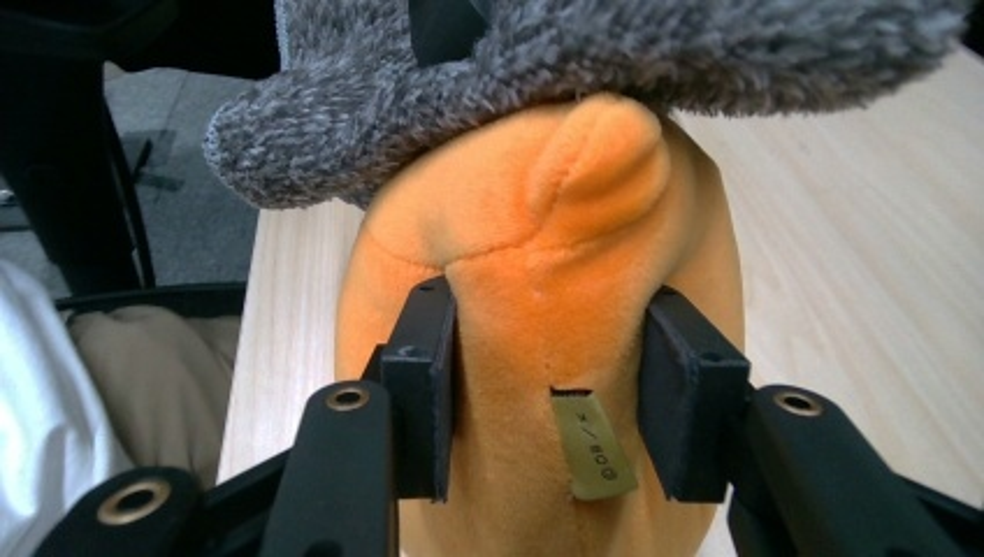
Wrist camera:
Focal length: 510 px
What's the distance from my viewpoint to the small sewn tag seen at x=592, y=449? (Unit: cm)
Approximately 8.1 centimetres.
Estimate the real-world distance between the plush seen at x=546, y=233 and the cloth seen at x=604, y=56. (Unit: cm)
~3.2 centimetres
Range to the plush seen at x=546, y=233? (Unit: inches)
Looks like 2.9 inches.
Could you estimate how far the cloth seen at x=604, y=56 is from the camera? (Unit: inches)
The camera is 3.2 inches from the cloth seen at x=604, y=56.
